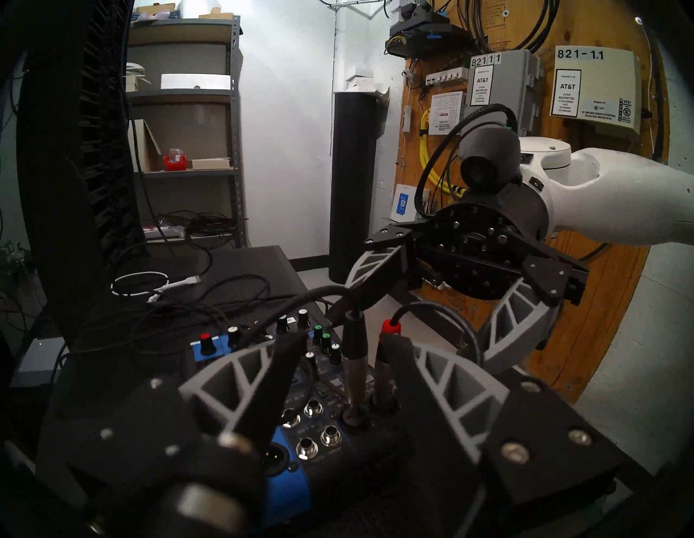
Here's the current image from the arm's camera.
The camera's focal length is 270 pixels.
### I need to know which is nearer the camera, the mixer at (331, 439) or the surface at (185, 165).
That's the mixer at (331, 439).

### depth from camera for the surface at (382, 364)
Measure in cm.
Looks like 16.3 centimetres.

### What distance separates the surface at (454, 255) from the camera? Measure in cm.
It's roughly 19.1 centimetres from the lens.

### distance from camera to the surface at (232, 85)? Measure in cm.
That's 116.3 centimetres.

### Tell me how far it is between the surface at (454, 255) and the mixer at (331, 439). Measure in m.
About 0.150 metres, straight-line.

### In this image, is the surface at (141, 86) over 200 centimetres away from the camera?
no

